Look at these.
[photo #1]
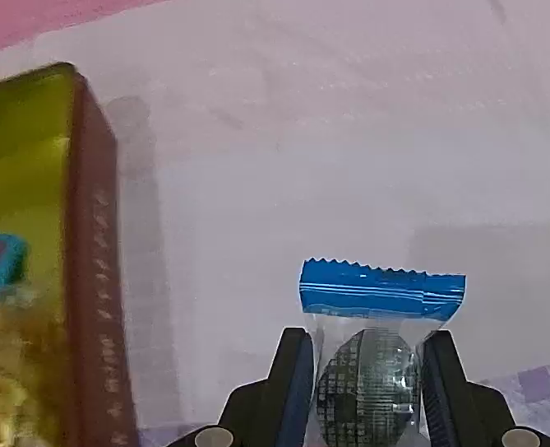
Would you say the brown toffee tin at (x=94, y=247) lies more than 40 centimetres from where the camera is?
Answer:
No.
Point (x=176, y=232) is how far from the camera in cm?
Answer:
Approx. 20.6 centimetres.
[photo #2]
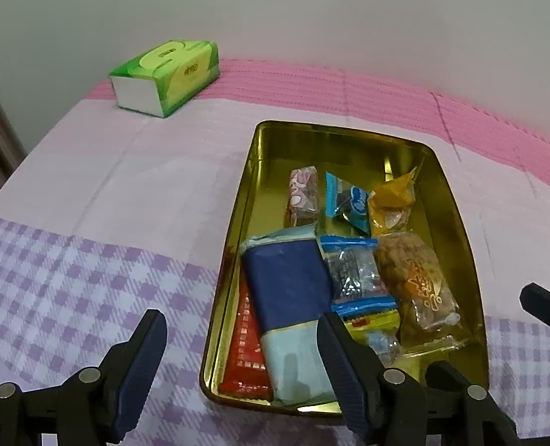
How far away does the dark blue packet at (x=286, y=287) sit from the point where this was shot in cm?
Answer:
Approx. 18.7 centimetres.
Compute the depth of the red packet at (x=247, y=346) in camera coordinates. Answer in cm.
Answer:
Approx. 17.6 centimetres.
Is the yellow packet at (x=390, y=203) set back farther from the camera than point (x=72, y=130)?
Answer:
No.
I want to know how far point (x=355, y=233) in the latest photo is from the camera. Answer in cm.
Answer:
Approx. 24.6 centimetres.
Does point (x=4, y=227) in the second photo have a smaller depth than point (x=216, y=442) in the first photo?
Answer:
No.
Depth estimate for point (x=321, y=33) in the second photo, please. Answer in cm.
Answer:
Approx. 40.3 centimetres.
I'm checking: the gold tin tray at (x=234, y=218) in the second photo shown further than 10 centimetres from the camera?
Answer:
Yes.
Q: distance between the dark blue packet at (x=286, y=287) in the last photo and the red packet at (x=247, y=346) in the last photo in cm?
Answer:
Approx. 4.5 centimetres.
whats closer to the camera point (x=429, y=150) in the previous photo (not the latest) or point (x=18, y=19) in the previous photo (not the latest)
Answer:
Point (x=429, y=150) in the previous photo (not the latest).
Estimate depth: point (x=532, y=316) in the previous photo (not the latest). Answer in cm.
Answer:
Approx. 16.5 centimetres.
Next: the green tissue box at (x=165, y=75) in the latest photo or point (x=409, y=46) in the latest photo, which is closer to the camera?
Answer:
The green tissue box at (x=165, y=75) in the latest photo.
